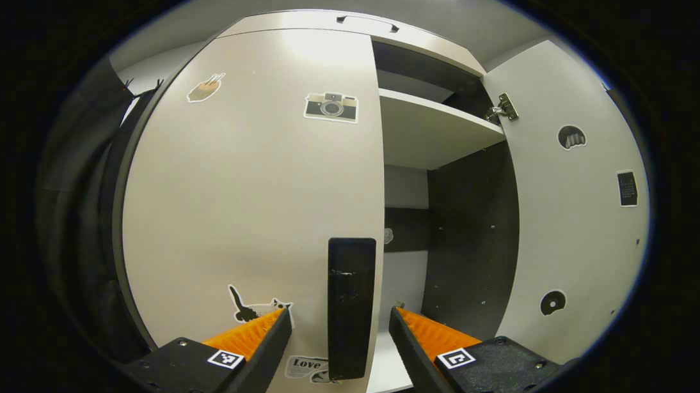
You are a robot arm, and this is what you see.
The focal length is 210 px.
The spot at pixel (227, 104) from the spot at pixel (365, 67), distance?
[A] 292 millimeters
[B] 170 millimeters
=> B
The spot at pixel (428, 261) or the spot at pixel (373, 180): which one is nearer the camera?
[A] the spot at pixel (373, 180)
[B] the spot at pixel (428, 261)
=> A
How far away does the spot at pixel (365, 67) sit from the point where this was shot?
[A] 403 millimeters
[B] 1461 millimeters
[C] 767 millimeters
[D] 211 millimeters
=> D
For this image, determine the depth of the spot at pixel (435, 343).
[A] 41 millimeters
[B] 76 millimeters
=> B
